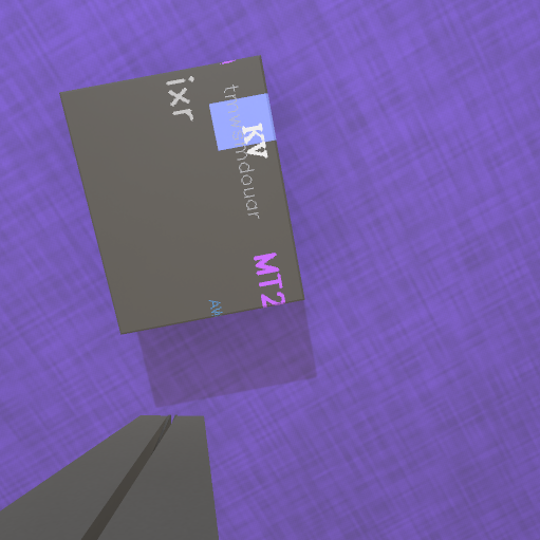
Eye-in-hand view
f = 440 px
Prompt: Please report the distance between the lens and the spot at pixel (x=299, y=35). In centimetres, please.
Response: 16.8 cm.

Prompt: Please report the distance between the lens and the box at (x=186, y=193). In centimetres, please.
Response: 15.3 cm.

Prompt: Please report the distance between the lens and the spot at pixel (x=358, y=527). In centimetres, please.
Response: 20.8 cm.

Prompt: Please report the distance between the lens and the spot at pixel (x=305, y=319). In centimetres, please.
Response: 18.9 cm.

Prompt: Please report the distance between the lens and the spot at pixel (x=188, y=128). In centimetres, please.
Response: 14.9 cm.

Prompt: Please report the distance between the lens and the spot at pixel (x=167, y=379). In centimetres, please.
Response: 19.2 cm.

